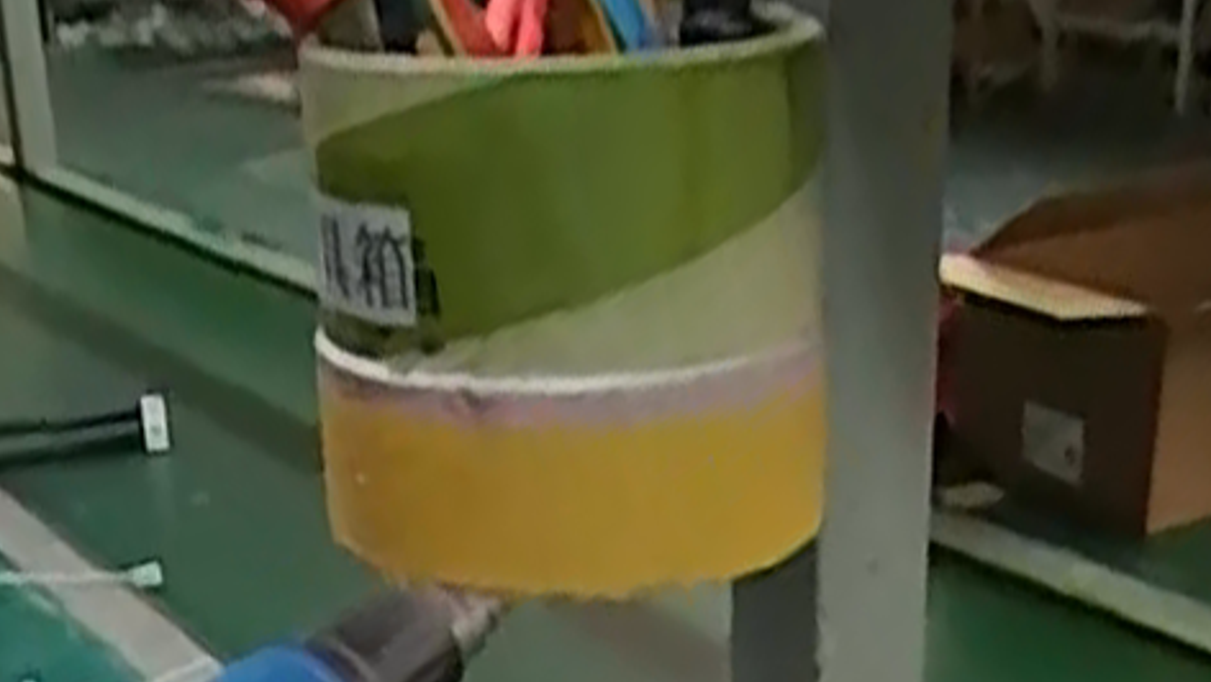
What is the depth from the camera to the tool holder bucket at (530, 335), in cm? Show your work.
Opposite edges: (562, 58), (562, 598)
Actual size across the view ≈ 13.0 cm
Size in pixels = 598 - 58 = 540 px
Focal length ≈ 2030 px
Distance = focal length · actual size / size in pixels = 2030 · 13.0 / 540 = 48.9 cm
